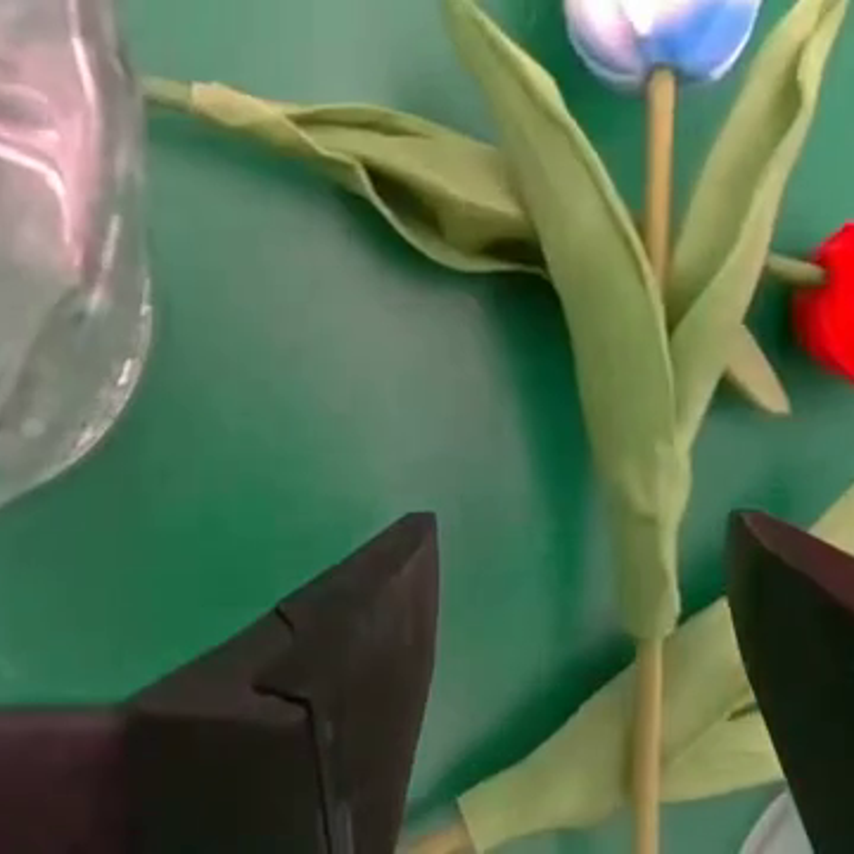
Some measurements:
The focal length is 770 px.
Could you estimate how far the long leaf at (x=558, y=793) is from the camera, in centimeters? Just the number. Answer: 14.0
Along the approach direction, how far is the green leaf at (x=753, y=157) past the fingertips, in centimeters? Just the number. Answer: 4.7
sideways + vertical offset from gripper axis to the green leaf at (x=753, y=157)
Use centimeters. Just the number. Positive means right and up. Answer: 3.4, 5.1
